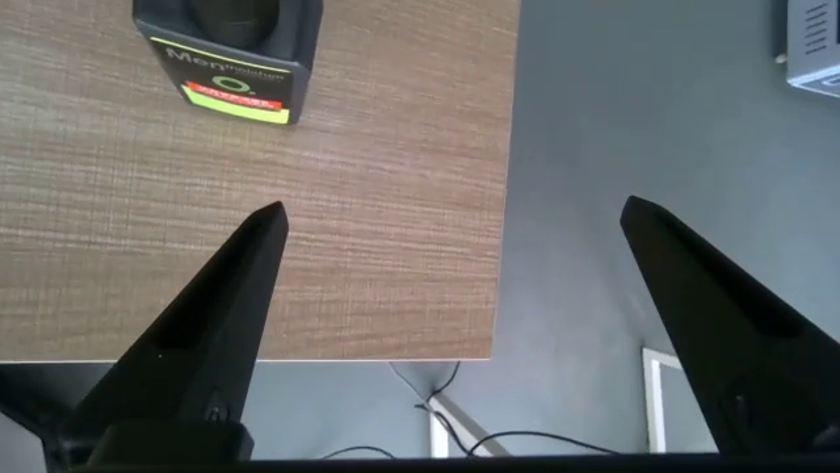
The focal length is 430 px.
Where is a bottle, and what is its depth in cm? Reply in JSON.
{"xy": [231, 59], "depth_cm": 16.6}
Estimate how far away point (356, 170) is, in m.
0.270
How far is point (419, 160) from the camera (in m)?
0.285
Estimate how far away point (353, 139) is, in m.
0.270
